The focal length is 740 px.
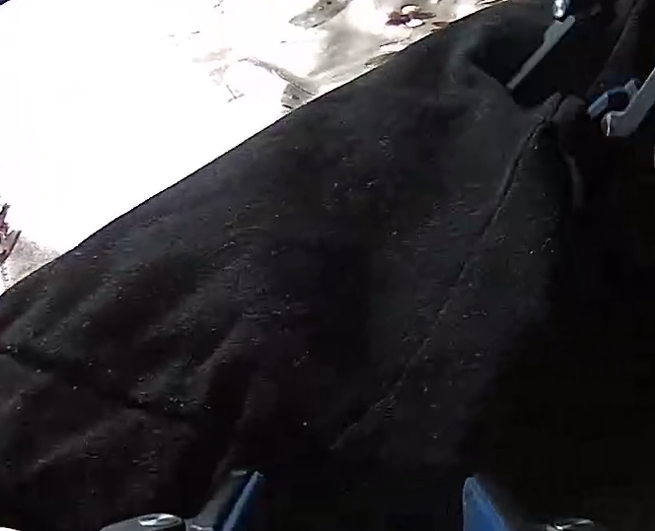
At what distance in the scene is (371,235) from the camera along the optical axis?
0.235 m

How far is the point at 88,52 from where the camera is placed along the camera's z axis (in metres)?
0.627

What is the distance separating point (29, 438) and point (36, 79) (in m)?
0.511

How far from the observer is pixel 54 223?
0.374m

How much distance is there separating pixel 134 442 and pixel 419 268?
0.097 meters

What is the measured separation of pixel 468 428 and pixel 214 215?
0.118 metres

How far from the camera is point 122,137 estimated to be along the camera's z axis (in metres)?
0.441

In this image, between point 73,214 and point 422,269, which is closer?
point 422,269

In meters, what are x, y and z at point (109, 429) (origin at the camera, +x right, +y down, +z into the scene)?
(-0.060, 0.044, 0.192)

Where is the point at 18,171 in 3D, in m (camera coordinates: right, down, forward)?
(-0.203, -0.064, 0.454)

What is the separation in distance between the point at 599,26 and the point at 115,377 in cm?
20.3

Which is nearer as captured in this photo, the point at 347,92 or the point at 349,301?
the point at 349,301

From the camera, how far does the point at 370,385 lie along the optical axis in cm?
19.3

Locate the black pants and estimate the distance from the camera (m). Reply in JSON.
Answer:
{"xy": [375, 262], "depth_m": 0.227}

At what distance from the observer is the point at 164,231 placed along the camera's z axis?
24.2 cm

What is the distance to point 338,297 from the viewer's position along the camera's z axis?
0.218 metres

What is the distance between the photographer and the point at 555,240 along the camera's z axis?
0.204 metres

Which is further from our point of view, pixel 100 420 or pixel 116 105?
pixel 116 105
